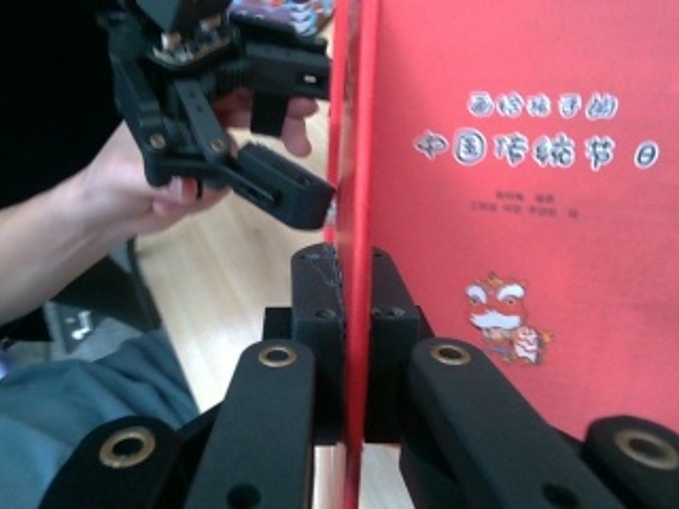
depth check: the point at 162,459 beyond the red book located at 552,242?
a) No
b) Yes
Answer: a
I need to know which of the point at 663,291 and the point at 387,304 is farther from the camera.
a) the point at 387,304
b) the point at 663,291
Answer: b
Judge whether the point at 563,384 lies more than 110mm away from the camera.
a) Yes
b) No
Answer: a
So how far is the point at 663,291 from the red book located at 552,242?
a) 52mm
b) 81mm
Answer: a
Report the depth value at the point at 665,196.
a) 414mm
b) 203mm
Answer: b
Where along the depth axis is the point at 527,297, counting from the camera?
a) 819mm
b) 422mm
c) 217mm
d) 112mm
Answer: c
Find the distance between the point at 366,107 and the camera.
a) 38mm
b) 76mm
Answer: b
